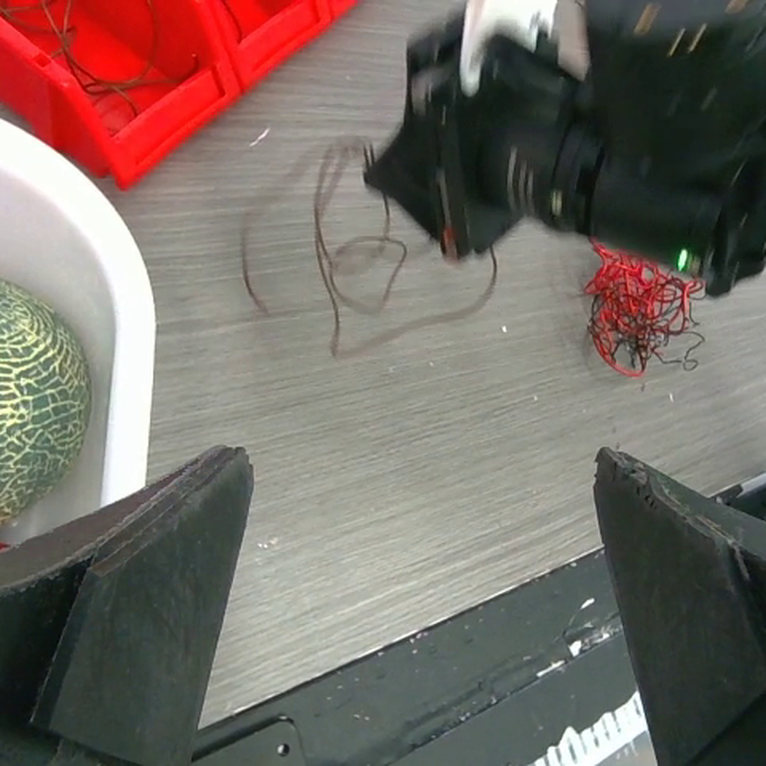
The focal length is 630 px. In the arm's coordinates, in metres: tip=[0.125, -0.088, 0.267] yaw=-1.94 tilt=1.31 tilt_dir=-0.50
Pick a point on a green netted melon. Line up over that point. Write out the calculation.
Green netted melon: at (7, 374)
Going straight down, the gripper lands at: (229, 572)
Error right in the picture ≈ -0.112 m
Error up in the picture ≈ 0.057 m
Picture right, in the arm's axes = (cos(yaw), sin(yaw)) = (cos(-1.94), sin(-1.94)) = (-0.361, -0.933)
Picture up, in the arm's axes = (-sin(yaw), cos(yaw)) = (0.933, -0.361)
Move = error right × picture right + error up × picture up = -0.112 × (-0.361, -0.933) + 0.057 × (0.933, -0.361) = (0.094, 0.084) m
Target = tip + move = (0.125, -0.088) + (0.094, 0.084) = (0.219, -0.004) m
Distance to move = √(0.094² + 0.084²) = 0.126 m
Lined up before moving (within 0.02 m)? 0.126 ≥ 0.02, so no
